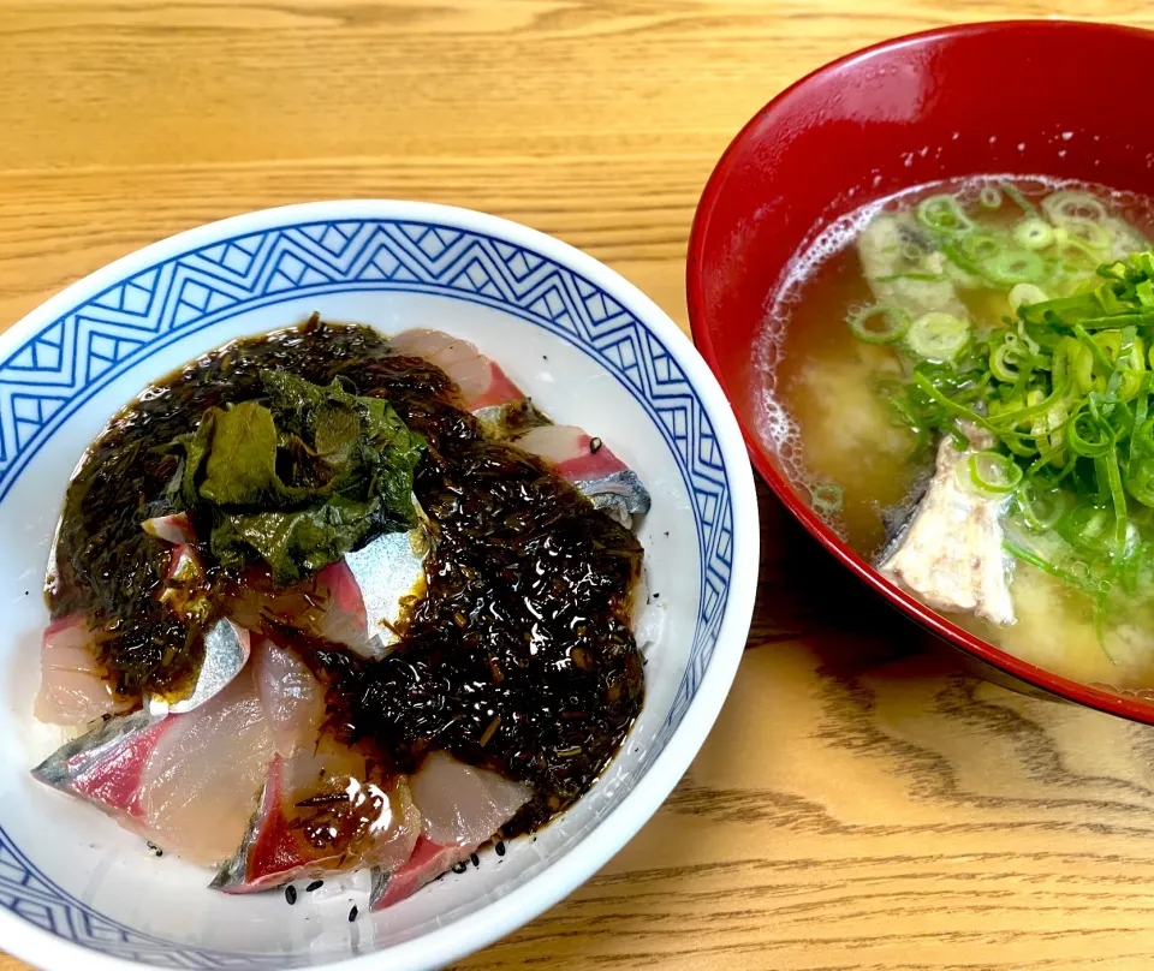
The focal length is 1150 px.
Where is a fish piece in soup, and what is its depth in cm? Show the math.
Position in the image: (955, 543)
Edge pixels: (950, 438), (957, 611)
Size in the image = √((957 - 950)² + (611 - 438)²) = 173 px
True size ≈ 4.0 cm
Depth = focal length × true size / size in the image = 1150 × 4.0 / 173 = 26.6 cm
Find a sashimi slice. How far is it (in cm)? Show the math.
Position in the image: (174, 773)
Edge pixels: (33, 775), (271, 758)
Size in the image = √((271 - 33)² + (775 - 758)²) = 239 px
True size ≈ 4.4 cm
Depth = focal length × true size / size in the image = 1150 × 4.4 / 239 = 21.2 cm
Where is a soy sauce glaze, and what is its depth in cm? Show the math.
Position in the image: (476, 611)
Edge pixels: (87, 457), (640, 678)
Size in the image = √((640 - 87)² + (678 - 457)²) = 596 px
True size ≈ 11.6 cm
Depth = focal length × true size / size in the image = 1150 × 11.6 / 596 = 22.4 cm
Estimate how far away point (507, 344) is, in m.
0.274
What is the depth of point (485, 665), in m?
0.219
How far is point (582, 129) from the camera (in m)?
0.358
